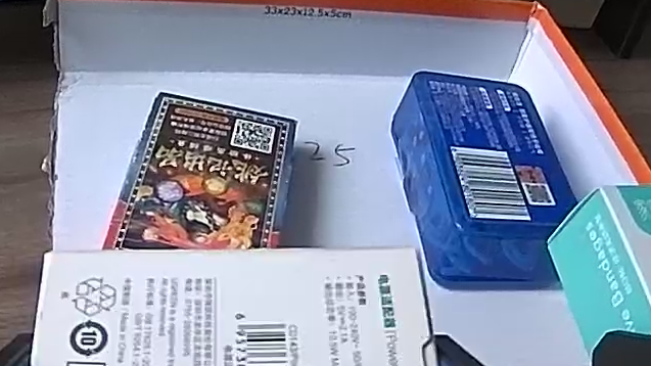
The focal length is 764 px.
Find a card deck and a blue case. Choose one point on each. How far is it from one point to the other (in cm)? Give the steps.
Card deck: pixel (208, 173), depth ≈ 27.7 cm
Blue case: pixel (484, 183), depth ≈ 27.2 cm
Offset across the image ≈ 10.2 cm
Depth offset = 27.7 - 27.2 = 0.5 cm
Total distance = sqrt(offset across the image^2 + depth offset^2) = sqrt(10.2^2 + 0.5^2) = 10.2 cm
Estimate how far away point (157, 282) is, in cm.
13.9
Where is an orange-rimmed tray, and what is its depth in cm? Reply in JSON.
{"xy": [587, 81], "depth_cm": 30.6}
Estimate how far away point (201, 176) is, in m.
0.275
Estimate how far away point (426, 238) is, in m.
0.284
